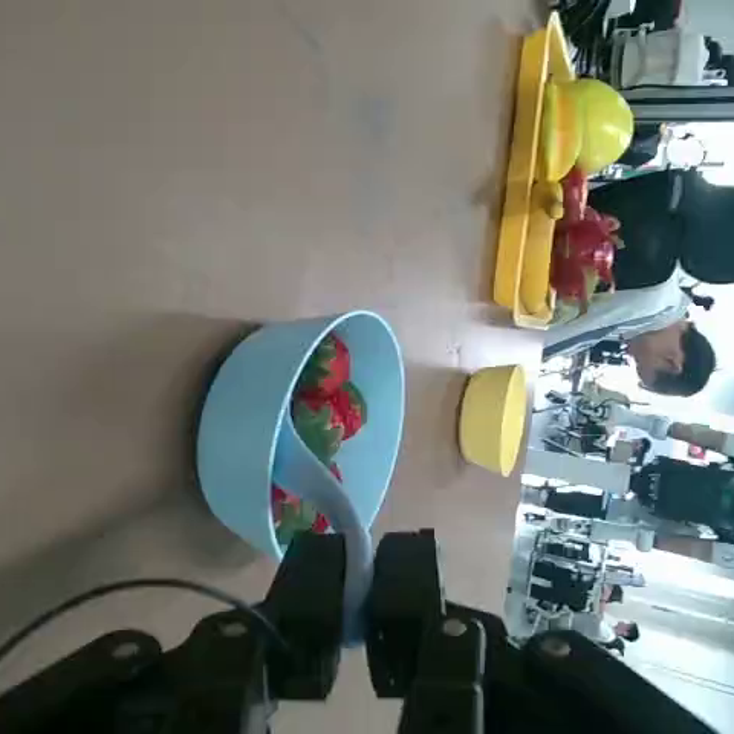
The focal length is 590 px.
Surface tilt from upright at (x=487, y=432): 14°
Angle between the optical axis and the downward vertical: 65°
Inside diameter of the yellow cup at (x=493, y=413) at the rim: 11 centimeters
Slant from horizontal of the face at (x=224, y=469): 78°
